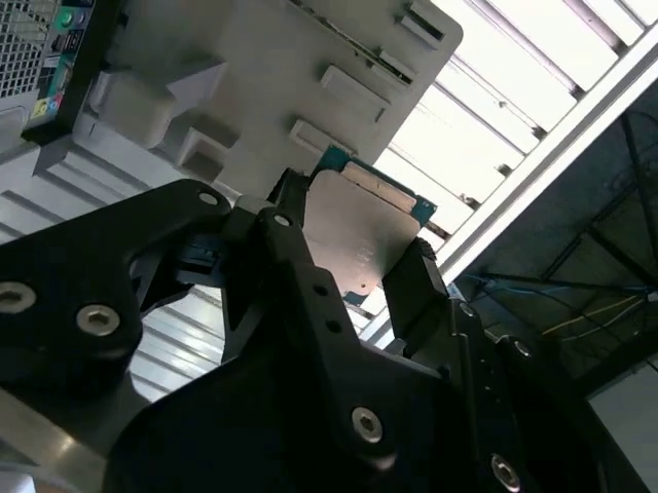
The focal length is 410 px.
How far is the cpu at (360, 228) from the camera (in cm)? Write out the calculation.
Actual size ≈ 4.4 cm
Edge pixels: (307, 189), (400, 258)
Apparent size = √((400 − 307)² + (258 − 189)²) = 116 px
Distance from the camera = focal length × actual size / apparent size = 410 × 4.4 / 116 = 15.6 cm
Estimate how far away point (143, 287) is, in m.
0.088
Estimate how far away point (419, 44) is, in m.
0.302
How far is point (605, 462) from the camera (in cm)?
8.4
